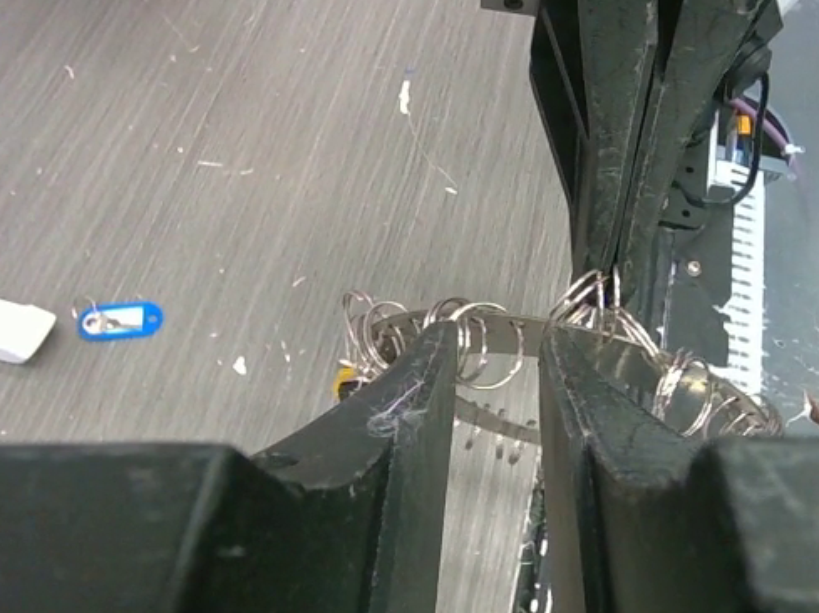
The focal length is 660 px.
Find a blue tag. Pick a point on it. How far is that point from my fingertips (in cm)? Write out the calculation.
Where the fingertips would meet: at (494, 339), depth ≈ 14.9 cm
Blue tag: at (114, 320), depth ≈ 40.1 cm
Ahead = object depth − fingertip depth = 40.1 − 14.9 = 25.2 cm
Right of the fingertips ≈ -23.8 cm
Down from the fingertips ≈ 1.8 cm
Straight-line distance = √(ahead² + right² + down²) = √(25.2² + (-23.8)² + 1.8²) = 34.7 cm
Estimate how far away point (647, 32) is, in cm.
14.0
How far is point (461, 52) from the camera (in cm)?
53.5
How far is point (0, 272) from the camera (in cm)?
40.8
